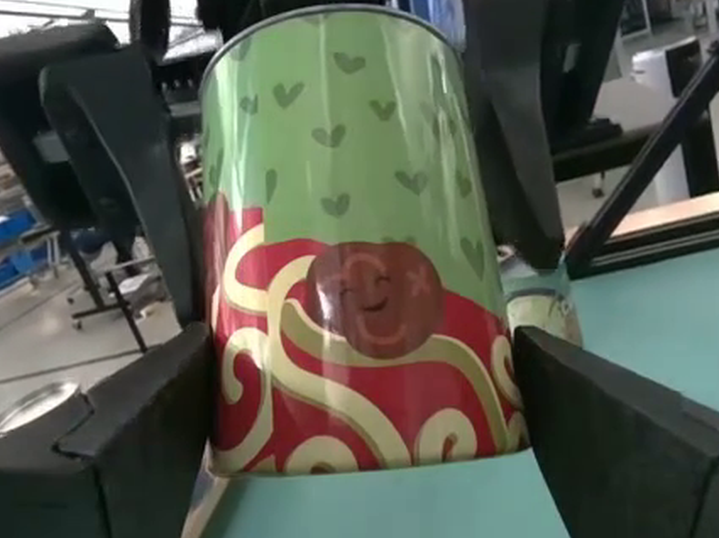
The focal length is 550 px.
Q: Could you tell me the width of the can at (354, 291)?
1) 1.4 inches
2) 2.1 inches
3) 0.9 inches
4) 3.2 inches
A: 2) 2.1 inches
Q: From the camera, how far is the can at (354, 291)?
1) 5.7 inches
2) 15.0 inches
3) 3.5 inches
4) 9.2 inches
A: 3) 3.5 inches
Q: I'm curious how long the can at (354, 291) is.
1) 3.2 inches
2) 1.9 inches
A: 1) 3.2 inches
